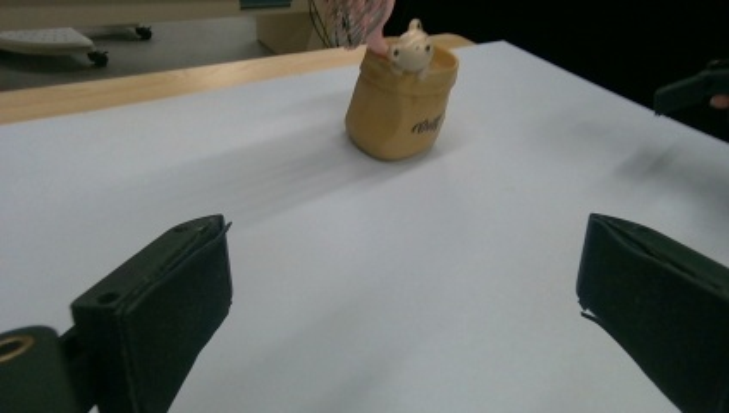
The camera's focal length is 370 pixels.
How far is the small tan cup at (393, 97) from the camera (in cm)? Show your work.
Real size: about 7.7 cm
Endpoints: (354, 86), (445, 113)
Size in pixels = sqrt((445 - 354)^2 + (113 - 86)^2) = 95 px
Distance from the camera = focal length * real size / size in pixels = 370 * 7.7 / 95 = 30.0 cm
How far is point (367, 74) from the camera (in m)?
0.281
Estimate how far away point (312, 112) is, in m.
0.353
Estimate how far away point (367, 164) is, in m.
0.307
